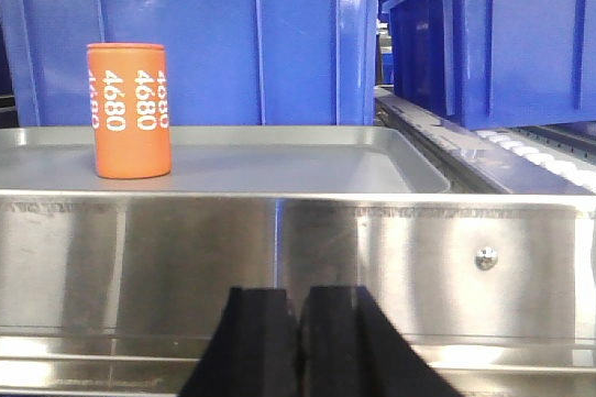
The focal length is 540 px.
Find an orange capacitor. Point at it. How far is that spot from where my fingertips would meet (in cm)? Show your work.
Where the fingertips would meet: at (293, 311), depth ≈ 12.0 cm
Orange capacitor: at (131, 111), depth ≈ 32.8 cm
Ahead = object depth - fingertip depth = 32.8 - 12.0 = 20.8 cm
Right of the fingertips ≈ -9.7 cm
Down from the fingertips ≈ -6.9 cm
Total distance = sqrt(ahead^2 + right^2 + down^2) = sqrt(20.8^2 + (-9.7)^2 + (-6.9)^2) = 24.0 cm
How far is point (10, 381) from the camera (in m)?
0.247
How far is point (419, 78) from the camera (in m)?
0.738
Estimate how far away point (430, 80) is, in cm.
68.9
